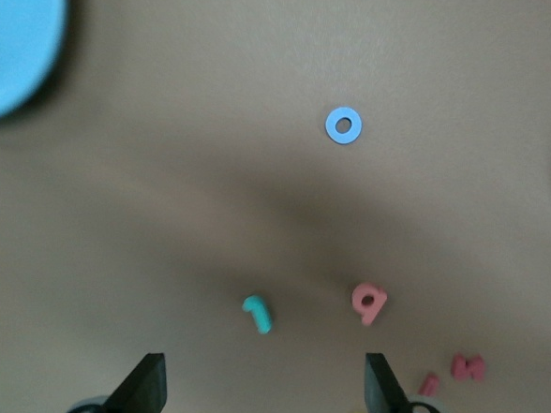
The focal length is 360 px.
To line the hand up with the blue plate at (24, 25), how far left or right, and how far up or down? left: 16.8 centimeters and up: 19.0 centimeters
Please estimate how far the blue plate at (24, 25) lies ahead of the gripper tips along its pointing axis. 9.6 centimeters
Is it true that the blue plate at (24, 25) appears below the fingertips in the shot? no
